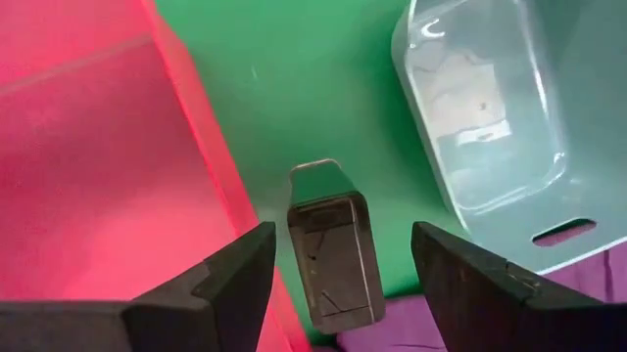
Prompt: The small dark tin near x=333, y=258: lateral and vertical shift needed to align the TCP, in centimetres?
Response: 0.4 cm to the left / 1.3 cm down

